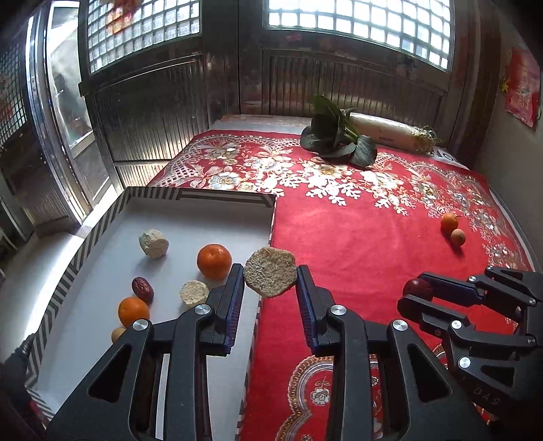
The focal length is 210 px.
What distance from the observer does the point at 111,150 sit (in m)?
0.81

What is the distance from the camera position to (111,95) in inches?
23.39

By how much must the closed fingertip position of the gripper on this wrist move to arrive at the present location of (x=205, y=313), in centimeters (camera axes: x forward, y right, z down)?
(-5.6, -2.5, 0.2)

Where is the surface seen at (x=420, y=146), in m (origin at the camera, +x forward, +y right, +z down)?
(0.416, 0.397, -0.197)

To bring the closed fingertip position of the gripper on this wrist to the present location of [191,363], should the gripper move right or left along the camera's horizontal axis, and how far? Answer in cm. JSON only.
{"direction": "left", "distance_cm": 2.4}

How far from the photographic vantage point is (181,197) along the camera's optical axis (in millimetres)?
259

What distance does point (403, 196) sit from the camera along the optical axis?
30.5 centimetres

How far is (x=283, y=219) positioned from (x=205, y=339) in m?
0.21

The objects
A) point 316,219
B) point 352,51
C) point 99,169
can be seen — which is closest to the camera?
point 316,219

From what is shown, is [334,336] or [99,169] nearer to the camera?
[334,336]

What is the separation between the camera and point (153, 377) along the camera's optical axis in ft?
0.17

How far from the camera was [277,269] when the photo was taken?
0.371ft

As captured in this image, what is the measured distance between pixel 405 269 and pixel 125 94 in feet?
3.41

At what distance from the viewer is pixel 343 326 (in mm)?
69

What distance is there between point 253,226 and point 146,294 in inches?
5.66

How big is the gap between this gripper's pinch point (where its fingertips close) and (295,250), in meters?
0.10

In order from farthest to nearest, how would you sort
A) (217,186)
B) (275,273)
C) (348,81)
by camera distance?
1. (348,81)
2. (217,186)
3. (275,273)

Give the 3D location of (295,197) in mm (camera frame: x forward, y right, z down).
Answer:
(294, 38, -35)

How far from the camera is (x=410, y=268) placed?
0.21 m

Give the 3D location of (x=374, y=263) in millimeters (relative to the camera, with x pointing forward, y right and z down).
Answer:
(215, 121, 48)

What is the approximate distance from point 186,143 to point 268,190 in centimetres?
62.2

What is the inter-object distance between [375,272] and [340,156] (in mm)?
261

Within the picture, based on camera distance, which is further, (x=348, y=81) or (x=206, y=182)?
(x=348, y=81)

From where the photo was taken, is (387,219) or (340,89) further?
(340,89)

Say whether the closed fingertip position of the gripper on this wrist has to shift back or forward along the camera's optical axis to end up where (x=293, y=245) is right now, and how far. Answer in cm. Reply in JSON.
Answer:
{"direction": "forward", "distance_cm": 10.4}

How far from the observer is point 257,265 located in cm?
11.5

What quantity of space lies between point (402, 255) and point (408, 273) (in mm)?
27
